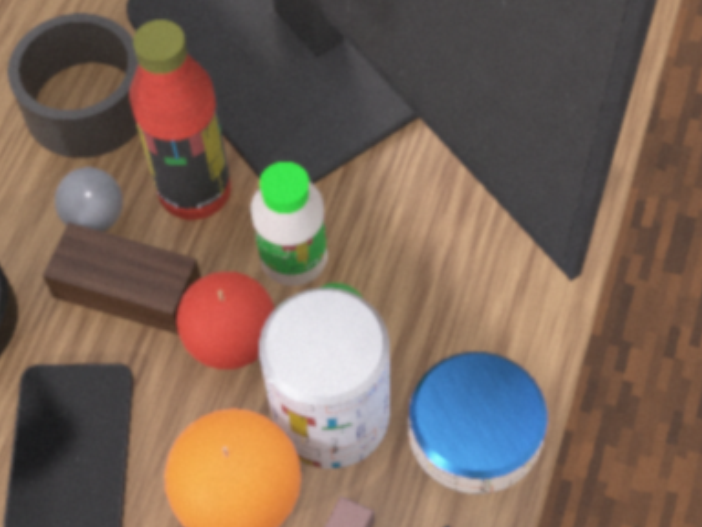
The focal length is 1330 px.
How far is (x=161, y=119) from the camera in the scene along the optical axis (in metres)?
0.817

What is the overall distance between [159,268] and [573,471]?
3.247ft

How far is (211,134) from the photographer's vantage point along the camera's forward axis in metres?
0.850

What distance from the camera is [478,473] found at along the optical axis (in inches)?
31.13

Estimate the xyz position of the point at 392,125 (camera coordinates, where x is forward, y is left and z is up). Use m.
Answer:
(0.942, -0.029, 0.098)

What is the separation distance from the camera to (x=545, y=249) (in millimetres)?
792

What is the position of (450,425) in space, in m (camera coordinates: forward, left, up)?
(0.804, -0.061, -0.099)

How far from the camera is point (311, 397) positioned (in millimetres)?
736

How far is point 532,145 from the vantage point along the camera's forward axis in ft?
2.390

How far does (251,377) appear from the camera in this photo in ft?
2.825

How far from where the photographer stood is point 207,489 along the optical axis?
0.752 meters
